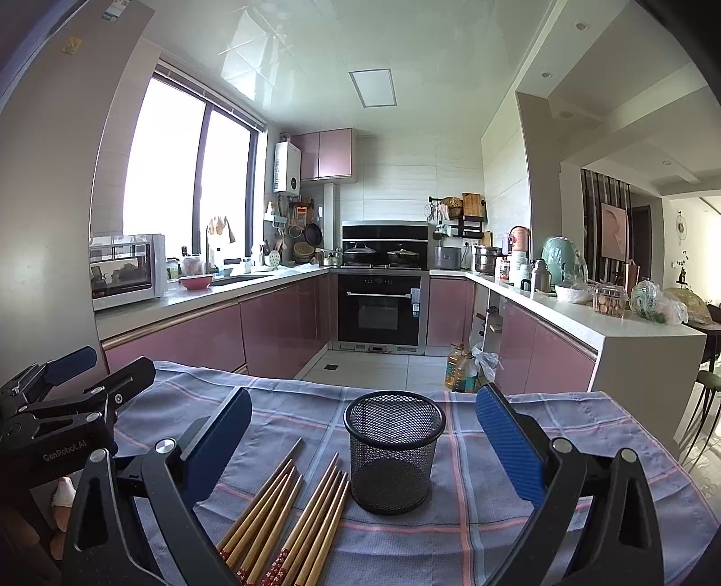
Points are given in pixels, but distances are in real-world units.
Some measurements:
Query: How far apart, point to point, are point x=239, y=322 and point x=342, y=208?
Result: 6.9 feet
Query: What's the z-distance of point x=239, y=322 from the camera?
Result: 3.9 feet
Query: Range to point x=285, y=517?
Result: 0.6 feet
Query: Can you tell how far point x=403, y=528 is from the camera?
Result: 0.6 feet
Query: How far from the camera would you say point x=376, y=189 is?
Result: 9.1 feet
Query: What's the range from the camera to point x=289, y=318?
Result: 5.8 feet
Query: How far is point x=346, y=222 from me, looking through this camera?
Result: 9.3 feet
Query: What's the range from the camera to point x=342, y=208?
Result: 9.5 feet
